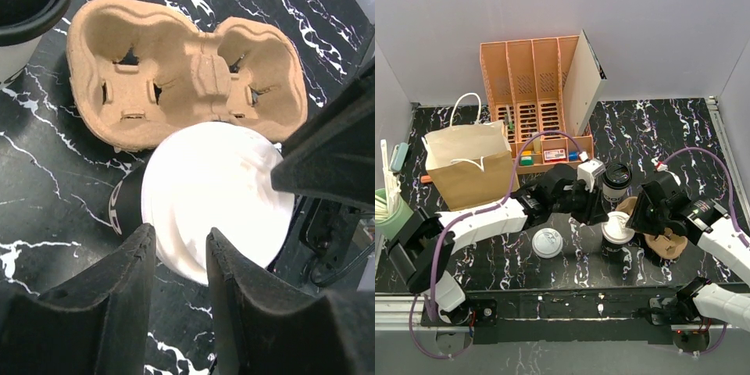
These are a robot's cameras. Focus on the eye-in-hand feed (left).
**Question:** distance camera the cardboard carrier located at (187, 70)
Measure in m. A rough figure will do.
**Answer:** 0.26 m

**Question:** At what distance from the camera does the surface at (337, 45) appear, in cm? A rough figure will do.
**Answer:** 43 cm

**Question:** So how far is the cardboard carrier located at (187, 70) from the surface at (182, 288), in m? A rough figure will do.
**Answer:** 0.18 m

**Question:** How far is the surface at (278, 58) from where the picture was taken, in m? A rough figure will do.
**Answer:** 0.32 m

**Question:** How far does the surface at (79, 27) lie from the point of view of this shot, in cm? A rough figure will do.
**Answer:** 22 cm

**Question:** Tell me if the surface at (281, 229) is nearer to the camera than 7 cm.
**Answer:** no

